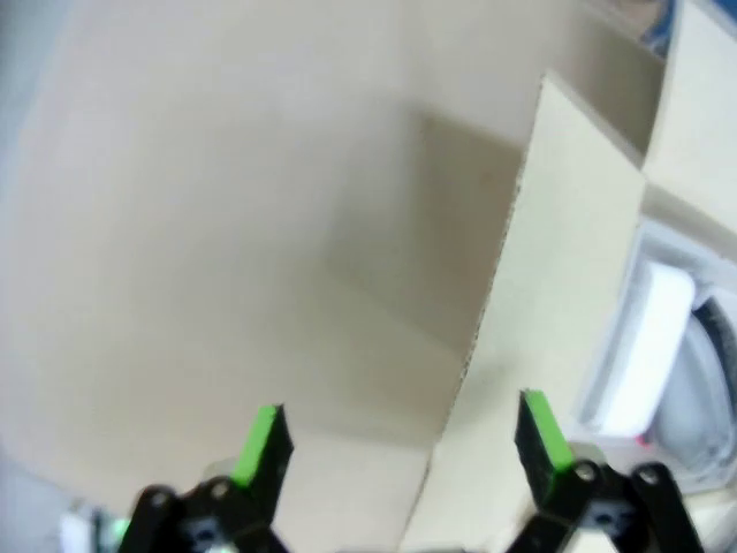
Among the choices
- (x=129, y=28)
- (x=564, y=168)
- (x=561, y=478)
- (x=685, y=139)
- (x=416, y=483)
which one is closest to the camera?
(x=561, y=478)

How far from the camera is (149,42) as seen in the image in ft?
0.816

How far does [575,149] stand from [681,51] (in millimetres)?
150

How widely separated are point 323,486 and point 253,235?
0.731 feet

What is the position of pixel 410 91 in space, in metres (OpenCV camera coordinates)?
(0.029, -0.134, 0.272)

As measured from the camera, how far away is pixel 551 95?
0.125 m

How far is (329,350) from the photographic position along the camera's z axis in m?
0.309

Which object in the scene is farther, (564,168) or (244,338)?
(244,338)

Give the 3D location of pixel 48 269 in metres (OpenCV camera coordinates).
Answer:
(-0.266, -0.012, 0.276)

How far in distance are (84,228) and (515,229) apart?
30.7 cm

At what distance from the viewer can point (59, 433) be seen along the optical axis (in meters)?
0.305

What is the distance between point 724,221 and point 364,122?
0.265 metres

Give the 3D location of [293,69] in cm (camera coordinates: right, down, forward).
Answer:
(-5.3, -14.9, 26.3)

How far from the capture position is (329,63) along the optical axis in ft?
0.865

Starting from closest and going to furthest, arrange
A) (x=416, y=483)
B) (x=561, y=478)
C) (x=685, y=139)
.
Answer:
(x=561, y=478) < (x=685, y=139) < (x=416, y=483)

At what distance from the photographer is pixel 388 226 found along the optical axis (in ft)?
0.958

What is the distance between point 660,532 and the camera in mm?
67

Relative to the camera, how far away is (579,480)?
3.59 inches

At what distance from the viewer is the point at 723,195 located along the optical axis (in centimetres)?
20.4

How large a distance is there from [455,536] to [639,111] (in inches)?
13.66

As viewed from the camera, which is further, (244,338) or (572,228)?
(244,338)

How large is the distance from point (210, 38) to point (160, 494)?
29.0cm

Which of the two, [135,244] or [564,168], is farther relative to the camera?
[135,244]
